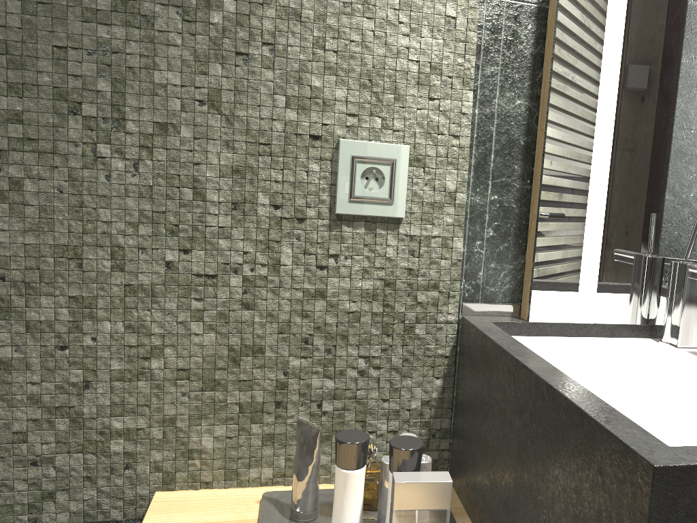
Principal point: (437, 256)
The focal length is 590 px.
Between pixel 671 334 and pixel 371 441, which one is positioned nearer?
pixel 671 334

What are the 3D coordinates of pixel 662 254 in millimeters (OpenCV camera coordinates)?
(438, -5, 1157)

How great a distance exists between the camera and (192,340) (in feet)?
3.32

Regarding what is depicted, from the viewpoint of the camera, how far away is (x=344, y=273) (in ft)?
3.47

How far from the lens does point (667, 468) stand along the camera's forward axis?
530 mm

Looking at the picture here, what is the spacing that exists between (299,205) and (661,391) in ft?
2.33

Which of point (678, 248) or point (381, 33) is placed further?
point (678, 248)

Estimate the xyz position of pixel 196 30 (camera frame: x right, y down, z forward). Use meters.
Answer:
(-0.39, -0.36, 0.95)

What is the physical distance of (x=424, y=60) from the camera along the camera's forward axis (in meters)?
1.05

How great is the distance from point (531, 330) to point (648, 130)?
0.43 metres

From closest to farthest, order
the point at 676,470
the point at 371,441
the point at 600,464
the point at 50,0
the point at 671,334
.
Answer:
the point at 676,470 → the point at 600,464 → the point at 50,0 → the point at 671,334 → the point at 371,441

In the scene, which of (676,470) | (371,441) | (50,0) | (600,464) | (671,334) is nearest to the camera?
(676,470)

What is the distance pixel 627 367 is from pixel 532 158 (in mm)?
414

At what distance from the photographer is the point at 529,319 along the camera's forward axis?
3.63 ft

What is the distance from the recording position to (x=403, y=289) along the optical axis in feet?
3.56

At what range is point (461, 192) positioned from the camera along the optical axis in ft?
3.57

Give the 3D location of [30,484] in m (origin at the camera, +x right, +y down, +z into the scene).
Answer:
(-0.67, 0.37, 0.98)

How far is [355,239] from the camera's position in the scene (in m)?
1.05

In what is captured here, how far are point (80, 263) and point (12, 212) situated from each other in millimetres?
122

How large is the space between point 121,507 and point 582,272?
91cm

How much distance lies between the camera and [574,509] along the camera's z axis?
2.18ft

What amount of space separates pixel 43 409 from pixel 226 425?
0.94 ft

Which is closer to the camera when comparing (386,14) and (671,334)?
(386,14)
